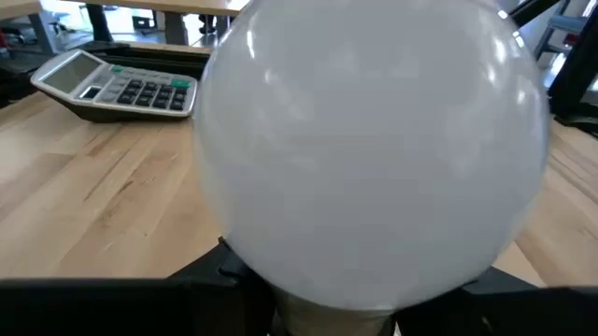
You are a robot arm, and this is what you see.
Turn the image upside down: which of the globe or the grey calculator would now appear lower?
The grey calculator
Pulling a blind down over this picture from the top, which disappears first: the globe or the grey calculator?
The grey calculator
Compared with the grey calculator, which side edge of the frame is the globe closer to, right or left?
Right
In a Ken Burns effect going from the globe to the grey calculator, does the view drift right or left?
Left
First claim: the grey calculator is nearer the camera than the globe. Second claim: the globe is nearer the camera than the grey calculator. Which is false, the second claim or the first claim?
The first claim
